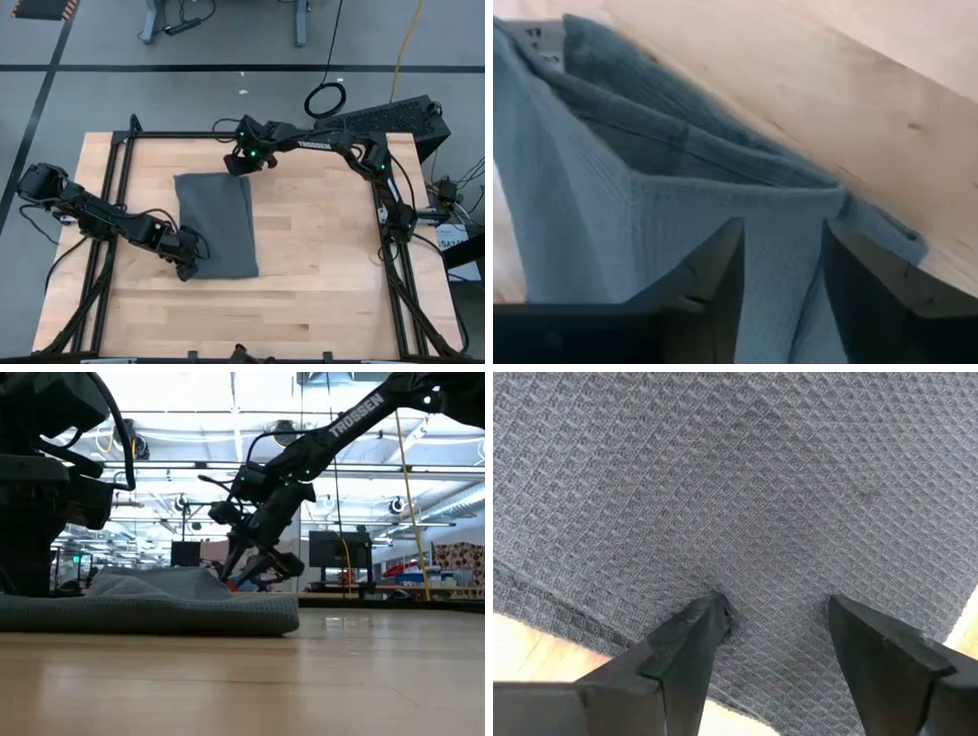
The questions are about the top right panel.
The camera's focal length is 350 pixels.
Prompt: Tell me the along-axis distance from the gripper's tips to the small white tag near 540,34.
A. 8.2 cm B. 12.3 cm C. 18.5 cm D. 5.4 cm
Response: B. 12.3 cm

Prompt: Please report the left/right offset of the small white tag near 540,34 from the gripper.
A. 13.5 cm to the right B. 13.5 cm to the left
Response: B. 13.5 cm to the left

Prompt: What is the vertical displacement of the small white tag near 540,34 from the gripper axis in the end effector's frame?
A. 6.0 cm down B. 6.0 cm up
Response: B. 6.0 cm up

